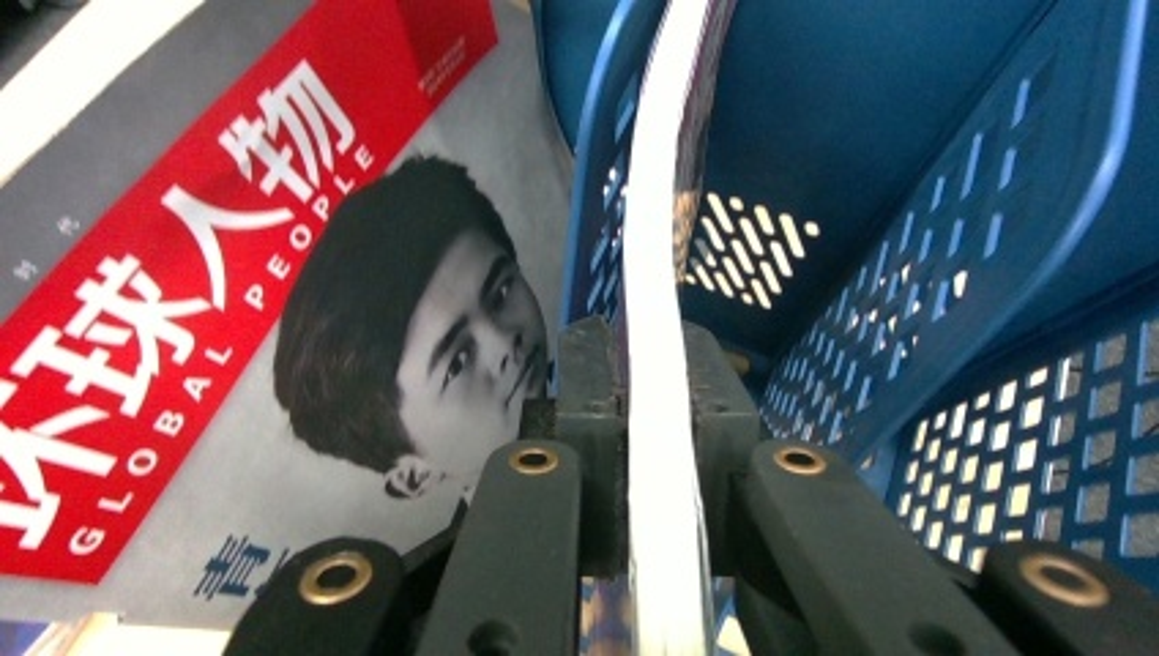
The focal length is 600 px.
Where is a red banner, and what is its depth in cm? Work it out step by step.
Location: (129, 340)
Endpoints: (123, 197), (277, 310)
Size in pixels = √((277 - 123)² + (310 - 197)²) = 191 px
Physical size ≈ 4.4 cm
Depth = focal length × physical size / size in pixels = 600 × 4.4 / 191 = 13.8 cm
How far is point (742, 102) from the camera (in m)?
0.202
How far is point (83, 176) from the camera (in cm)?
11.5
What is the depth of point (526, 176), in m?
0.237
